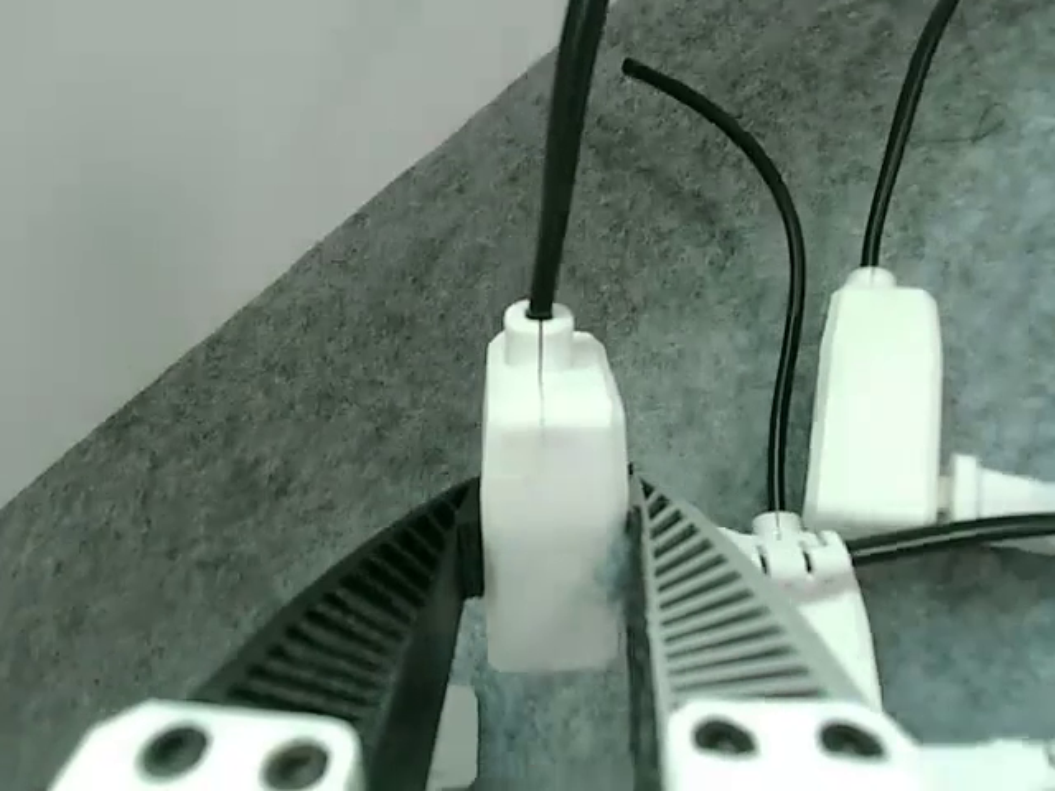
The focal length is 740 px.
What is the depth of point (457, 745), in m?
0.165
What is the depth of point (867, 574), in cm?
14.7
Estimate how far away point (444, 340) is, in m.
0.207
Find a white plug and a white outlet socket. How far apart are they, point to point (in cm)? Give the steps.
White plug: at (989, 496), depth ≈ 12.4 cm
White outlet socket: at (551, 478), depth ≈ 11.3 cm
Offset across the image ≈ 7.3 cm
Depth offset = 12.4 − 11.3 = 1.1 cm
Distance = √(offset across the image² + depth offset²) = √(7.3² + 1.1²) = 7.4 cm
